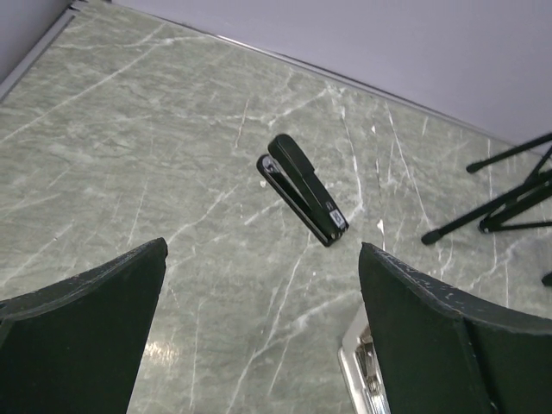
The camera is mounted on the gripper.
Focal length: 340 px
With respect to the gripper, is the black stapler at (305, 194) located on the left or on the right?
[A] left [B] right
B
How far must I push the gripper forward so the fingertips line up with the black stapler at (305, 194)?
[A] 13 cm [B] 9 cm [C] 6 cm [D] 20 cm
D
